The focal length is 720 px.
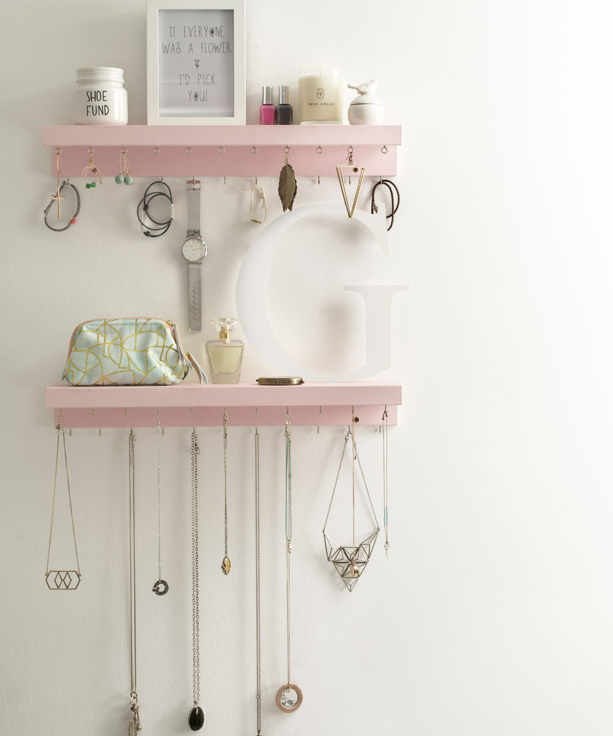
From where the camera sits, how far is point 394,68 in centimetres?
135

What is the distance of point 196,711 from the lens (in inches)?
53.3

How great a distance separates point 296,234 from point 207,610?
2.42 feet

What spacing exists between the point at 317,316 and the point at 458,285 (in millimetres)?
276

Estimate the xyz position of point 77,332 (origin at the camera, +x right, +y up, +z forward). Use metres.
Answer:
(-0.40, 0.06, 1.25)

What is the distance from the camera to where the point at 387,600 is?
1.39 metres

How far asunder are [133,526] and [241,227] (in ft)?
1.98

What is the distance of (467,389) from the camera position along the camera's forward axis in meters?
1.39

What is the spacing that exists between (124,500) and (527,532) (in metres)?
0.78

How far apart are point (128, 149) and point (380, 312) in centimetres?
55

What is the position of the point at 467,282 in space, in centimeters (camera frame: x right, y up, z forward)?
(31, 16, 138)

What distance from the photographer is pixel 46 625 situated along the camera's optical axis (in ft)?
4.49

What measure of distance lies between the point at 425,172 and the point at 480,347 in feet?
1.14

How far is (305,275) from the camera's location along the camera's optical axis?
54.0 inches

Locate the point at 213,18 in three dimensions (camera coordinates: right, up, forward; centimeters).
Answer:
(-17, 62, 129)

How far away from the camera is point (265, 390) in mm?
1228

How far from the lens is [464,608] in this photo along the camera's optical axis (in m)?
1.40

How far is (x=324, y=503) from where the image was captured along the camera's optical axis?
138 cm
